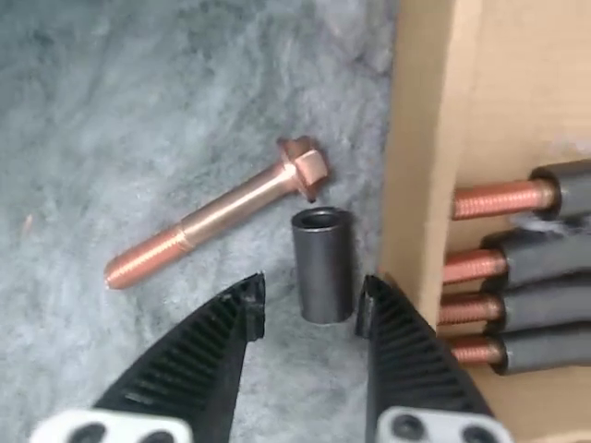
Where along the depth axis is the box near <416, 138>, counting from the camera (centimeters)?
Around 10.1 cm

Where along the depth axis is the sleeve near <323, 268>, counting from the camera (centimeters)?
Around 12.4 cm

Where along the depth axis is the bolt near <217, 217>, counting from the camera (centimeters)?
Around 12.1 cm

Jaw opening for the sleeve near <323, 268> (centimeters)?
Around 1.8 cm

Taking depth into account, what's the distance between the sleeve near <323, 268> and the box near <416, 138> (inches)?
Around 1.8 in

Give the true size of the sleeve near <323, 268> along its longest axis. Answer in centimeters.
Around 3.6 cm

